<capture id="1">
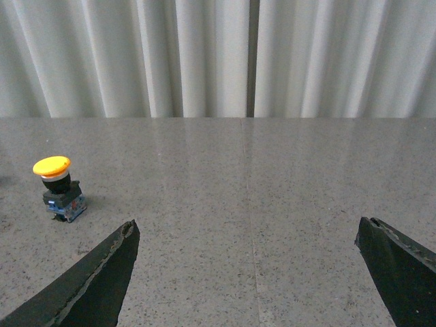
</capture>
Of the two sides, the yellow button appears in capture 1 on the left.
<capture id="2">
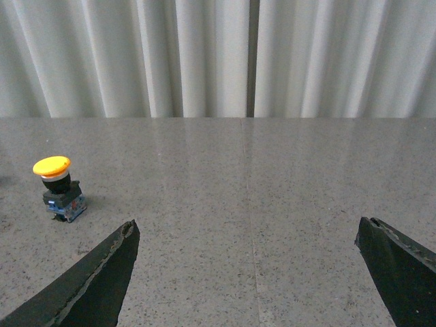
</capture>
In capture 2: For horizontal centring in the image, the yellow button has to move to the right.
